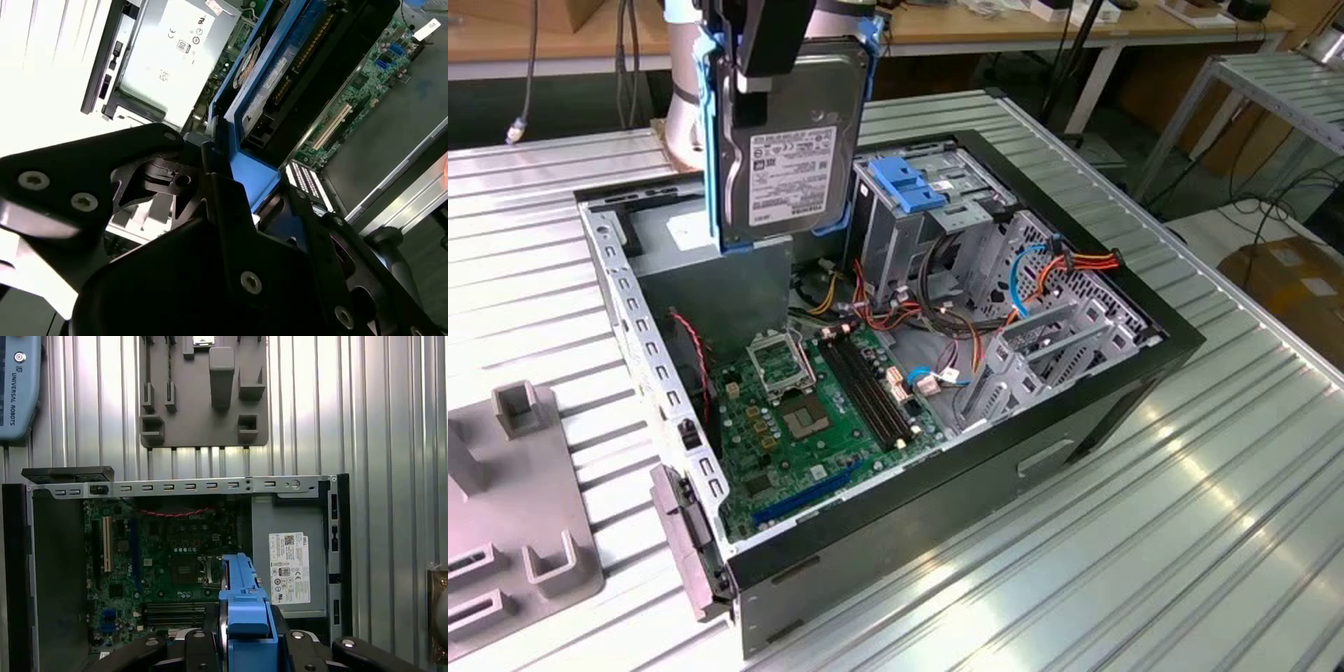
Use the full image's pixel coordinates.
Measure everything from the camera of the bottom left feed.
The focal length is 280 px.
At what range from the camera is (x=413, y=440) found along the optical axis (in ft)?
1.517

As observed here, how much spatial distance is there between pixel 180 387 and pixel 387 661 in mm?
452

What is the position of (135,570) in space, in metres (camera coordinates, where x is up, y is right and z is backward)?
(-0.099, -0.140, -0.438)

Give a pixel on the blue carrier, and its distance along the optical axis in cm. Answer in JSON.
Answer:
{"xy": [245, 611], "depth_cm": 11.7}

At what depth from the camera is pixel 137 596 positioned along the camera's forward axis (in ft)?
1.434

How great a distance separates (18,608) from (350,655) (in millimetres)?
322

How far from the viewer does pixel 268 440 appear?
46.0 centimetres

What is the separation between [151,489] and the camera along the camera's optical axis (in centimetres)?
28.3

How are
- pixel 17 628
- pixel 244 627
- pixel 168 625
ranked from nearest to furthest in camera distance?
pixel 244 627 < pixel 17 628 < pixel 168 625

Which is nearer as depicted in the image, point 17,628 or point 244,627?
point 244,627

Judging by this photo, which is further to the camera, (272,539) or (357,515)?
(357,515)

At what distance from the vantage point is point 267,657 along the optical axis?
110 millimetres

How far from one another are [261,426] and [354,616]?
1.163ft

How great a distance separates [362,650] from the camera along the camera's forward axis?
0.325ft

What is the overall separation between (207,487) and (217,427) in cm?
20.1

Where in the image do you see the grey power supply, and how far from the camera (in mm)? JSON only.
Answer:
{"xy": [288, 566], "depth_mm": 301}

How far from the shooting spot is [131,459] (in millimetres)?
457

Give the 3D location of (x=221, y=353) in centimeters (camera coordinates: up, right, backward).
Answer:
(17.4, -0.3, -31.1)

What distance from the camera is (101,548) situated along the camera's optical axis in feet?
1.426
